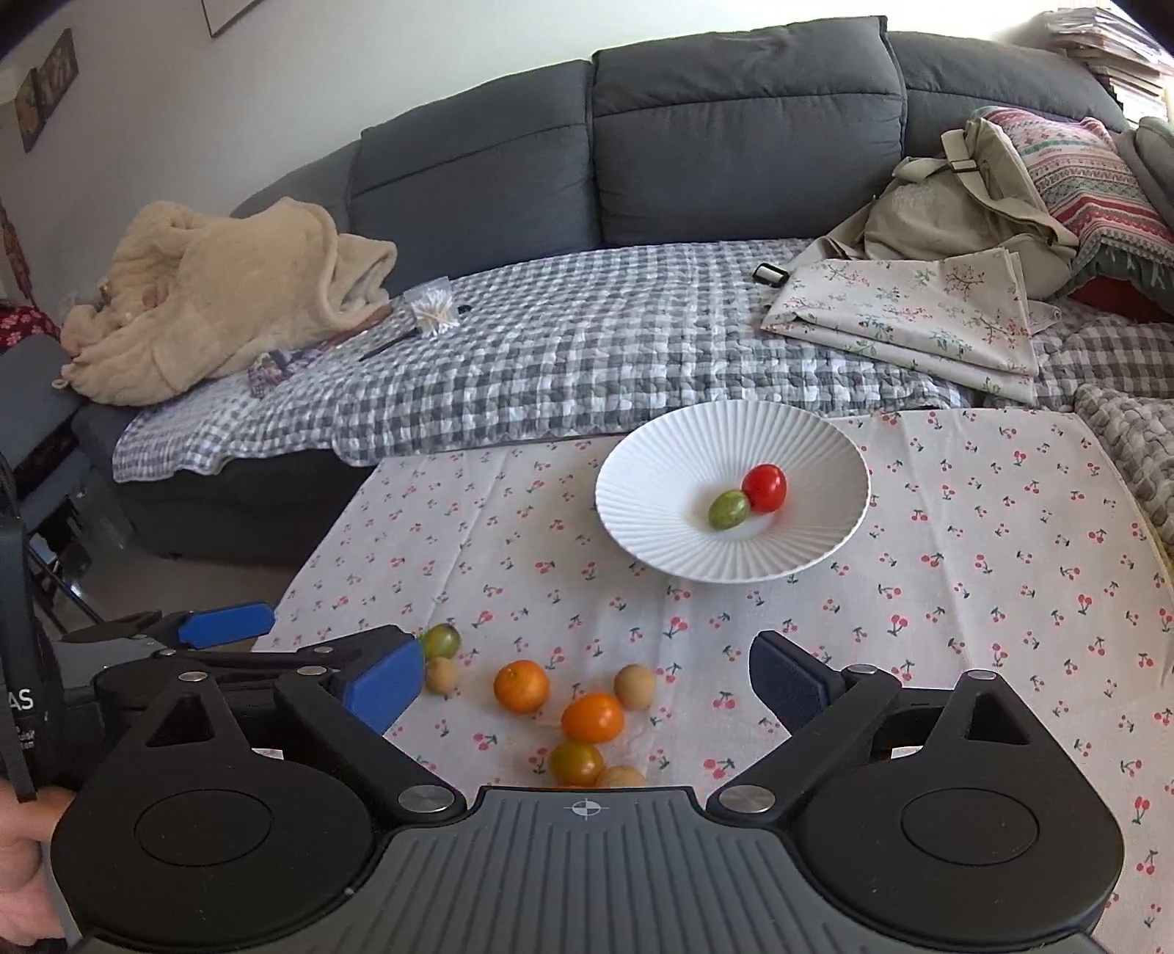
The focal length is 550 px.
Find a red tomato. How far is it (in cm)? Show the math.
Position in the image: (764, 485)
Edge pixels: (755, 466), (776, 510)
Span in pixels = sqrt((776 - 755)**2 + (510 - 466)**2) = 49 px
Physical span ~ 3.8 cm
Depth = focal length * physical span / span in pixels = 550 * 3.8 / 49 = 42.7 cm
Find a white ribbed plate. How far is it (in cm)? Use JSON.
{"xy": [658, 485], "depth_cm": 45.8}
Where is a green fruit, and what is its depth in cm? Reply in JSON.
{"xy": [731, 508], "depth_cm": 41.0}
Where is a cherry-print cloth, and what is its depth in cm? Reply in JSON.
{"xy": [1000, 548], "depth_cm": 33.1}
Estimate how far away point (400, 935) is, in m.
0.036
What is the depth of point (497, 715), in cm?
35.3
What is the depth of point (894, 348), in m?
0.474
